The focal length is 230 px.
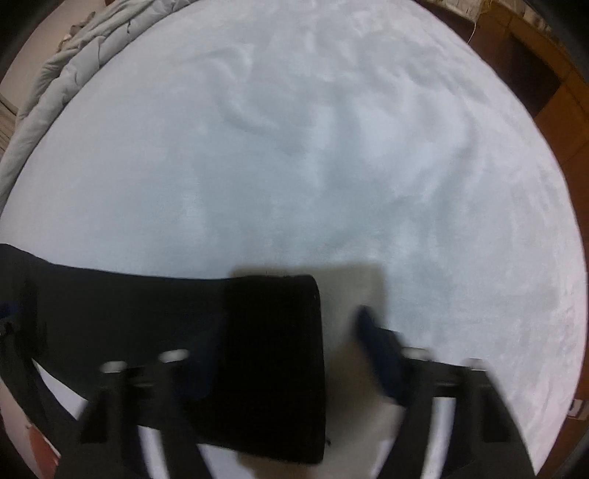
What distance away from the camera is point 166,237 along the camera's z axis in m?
0.141

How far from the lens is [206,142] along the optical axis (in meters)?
0.161

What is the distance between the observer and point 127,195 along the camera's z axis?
157mm

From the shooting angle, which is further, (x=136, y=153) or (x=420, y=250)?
(x=136, y=153)

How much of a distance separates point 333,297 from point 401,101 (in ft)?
0.626

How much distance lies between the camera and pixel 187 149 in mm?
162

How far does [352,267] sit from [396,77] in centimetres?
22.3

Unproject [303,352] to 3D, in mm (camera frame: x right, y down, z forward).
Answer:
(6, 54, 113)

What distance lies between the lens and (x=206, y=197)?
0.479 ft

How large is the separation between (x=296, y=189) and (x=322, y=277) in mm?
58

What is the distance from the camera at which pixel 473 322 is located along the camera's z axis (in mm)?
111

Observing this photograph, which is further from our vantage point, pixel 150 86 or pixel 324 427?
pixel 150 86

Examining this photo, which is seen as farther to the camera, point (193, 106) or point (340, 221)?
point (193, 106)

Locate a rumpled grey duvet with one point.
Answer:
(63, 74)

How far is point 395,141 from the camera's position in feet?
0.486

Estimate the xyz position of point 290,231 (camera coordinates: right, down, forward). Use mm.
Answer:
(-2, -12, 135)

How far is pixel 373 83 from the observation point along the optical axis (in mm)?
171

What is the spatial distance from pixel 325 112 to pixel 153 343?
21.3 centimetres
